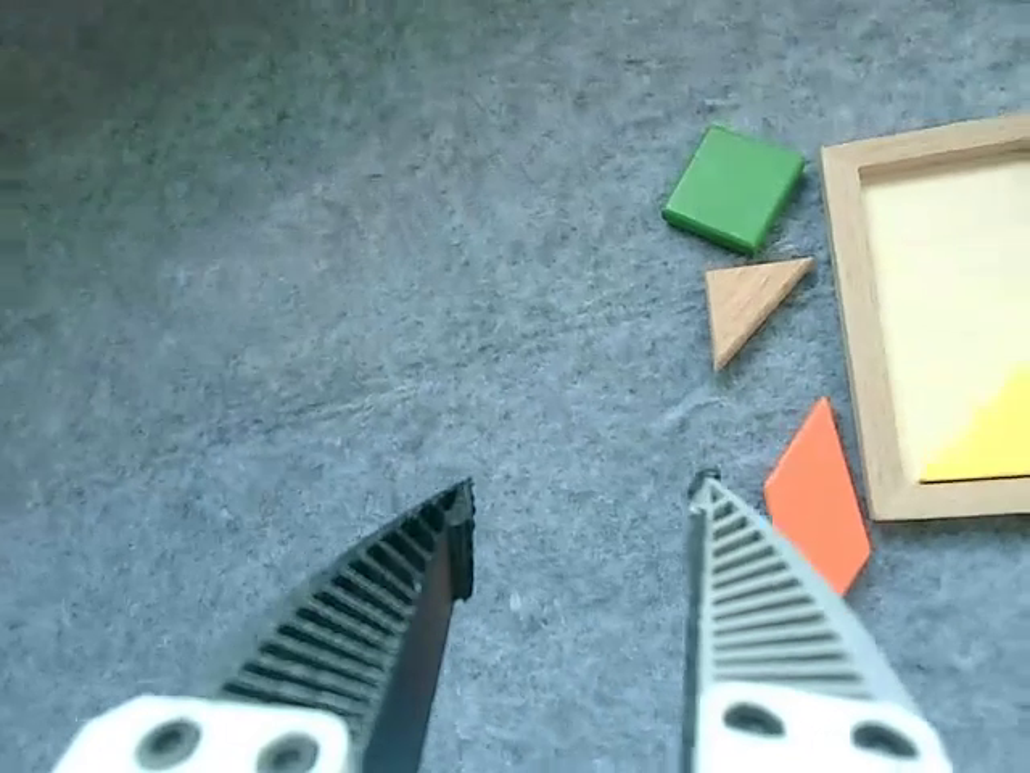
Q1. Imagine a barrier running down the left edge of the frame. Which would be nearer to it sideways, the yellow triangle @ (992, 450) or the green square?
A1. The green square

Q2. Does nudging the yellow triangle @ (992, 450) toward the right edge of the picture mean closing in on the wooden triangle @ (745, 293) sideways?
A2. No

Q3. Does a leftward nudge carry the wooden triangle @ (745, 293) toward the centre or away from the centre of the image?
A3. Toward the centre

